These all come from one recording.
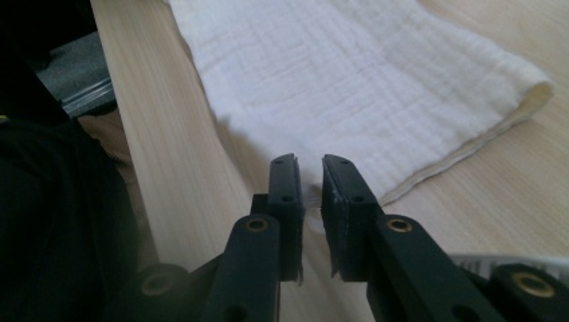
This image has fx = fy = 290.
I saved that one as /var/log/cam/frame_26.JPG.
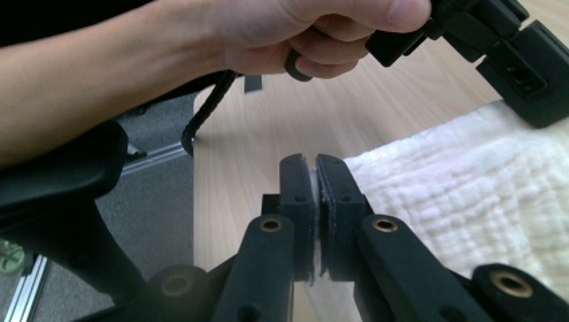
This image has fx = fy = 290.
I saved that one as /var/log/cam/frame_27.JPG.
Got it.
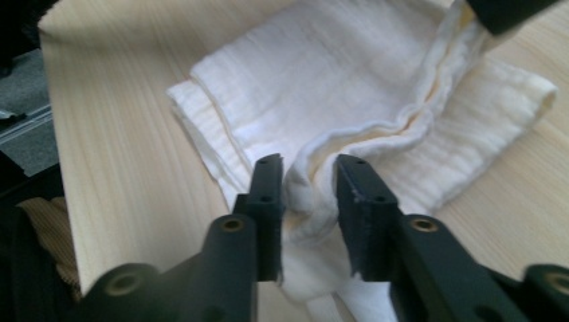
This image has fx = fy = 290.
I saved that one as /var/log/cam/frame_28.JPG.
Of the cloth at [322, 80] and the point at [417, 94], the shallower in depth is the point at [417, 94].
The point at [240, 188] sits 13.3cm from the camera.
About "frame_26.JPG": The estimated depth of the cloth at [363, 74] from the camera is 17.7cm.
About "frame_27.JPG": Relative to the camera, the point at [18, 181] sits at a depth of 23.1cm.
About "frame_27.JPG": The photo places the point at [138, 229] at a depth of 106.9cm.
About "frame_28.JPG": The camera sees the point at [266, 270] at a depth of 7.3cm.
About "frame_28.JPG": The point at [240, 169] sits 13.8cm from the camera.
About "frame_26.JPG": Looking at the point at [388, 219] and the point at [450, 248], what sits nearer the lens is the point at [388, 219].
